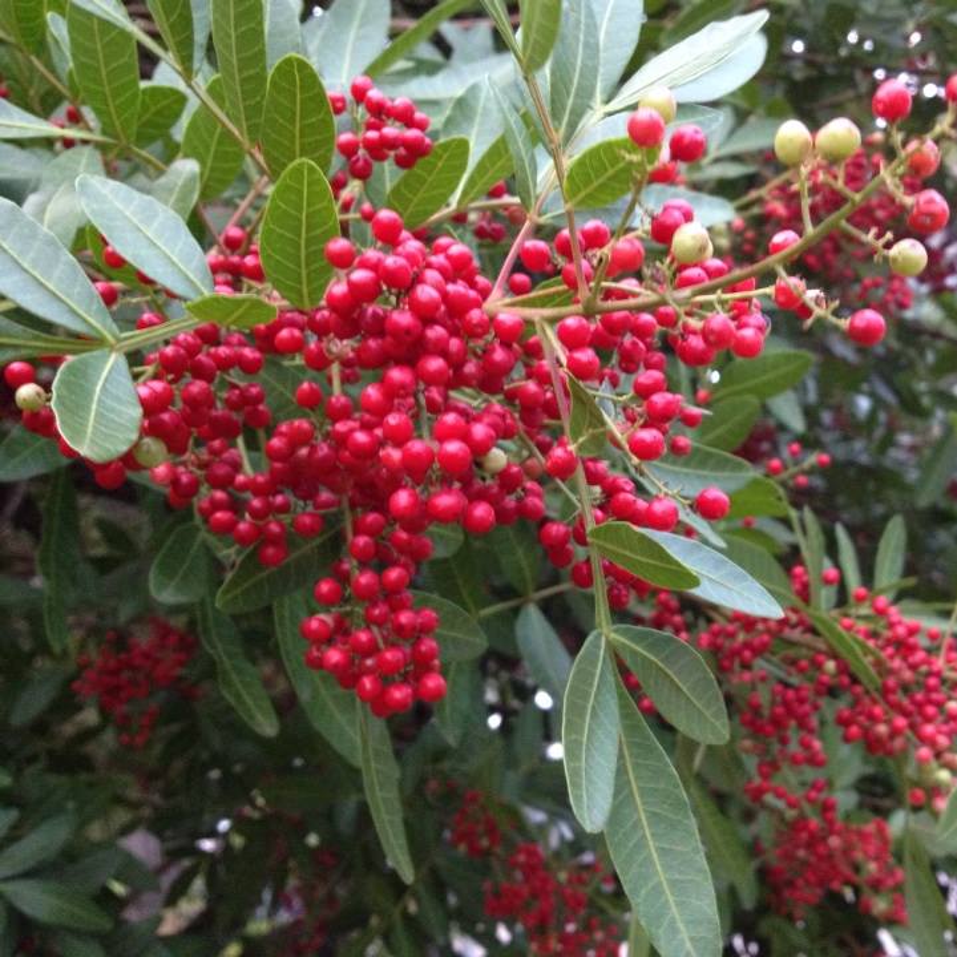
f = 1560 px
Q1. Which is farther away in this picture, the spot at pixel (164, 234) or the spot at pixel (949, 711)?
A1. spot at pixel (949, 711)

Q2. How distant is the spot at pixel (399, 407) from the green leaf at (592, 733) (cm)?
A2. 6.2

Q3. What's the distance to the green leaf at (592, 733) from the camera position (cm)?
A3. 25.5

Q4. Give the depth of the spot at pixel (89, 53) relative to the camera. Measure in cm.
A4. 28.2

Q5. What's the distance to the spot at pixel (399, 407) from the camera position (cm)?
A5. 25.4

